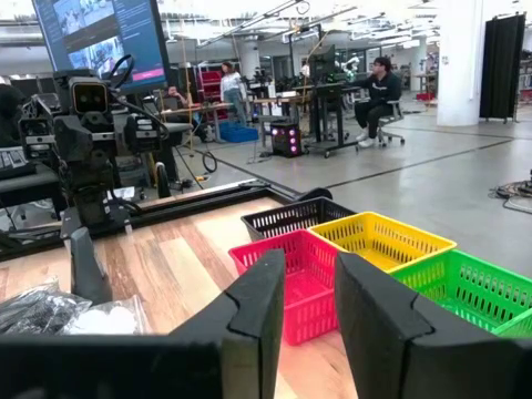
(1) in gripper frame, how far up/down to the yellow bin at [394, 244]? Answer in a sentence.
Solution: The TCP, moving up or down in the end effector's frame to center on the yellow bin at [394, 244], needs to go 17.1 centimetres down.
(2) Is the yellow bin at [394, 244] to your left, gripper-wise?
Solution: no
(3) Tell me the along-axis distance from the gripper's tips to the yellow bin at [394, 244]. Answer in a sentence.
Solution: The gripper's remaining advance to be level with the yellow bin at [394, 244] is 34.0 centimetres.
